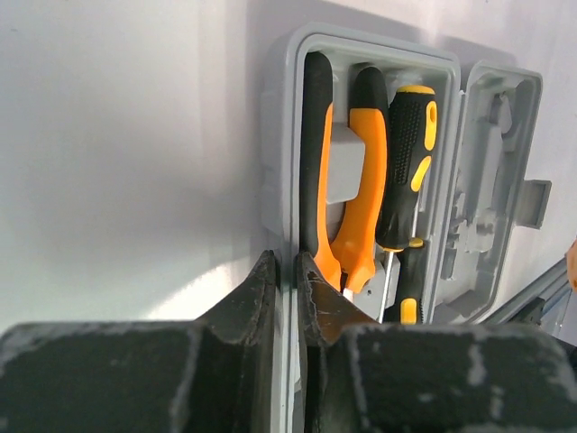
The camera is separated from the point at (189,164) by 13.0 cm.
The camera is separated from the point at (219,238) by 14.7 cm.
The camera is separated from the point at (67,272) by 11.3 cm.
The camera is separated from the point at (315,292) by 9.9 cm.
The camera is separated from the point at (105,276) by 12.1 cm.
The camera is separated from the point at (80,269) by 11.5 cm.
